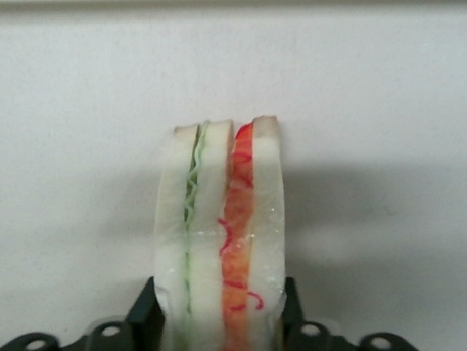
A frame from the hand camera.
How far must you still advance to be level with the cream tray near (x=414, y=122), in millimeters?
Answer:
Approximately 49 mm.
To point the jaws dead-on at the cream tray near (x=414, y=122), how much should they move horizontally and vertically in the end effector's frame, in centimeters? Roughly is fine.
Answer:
Right by 9 cm, up by 7 cm.
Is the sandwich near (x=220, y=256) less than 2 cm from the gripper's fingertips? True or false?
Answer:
False.
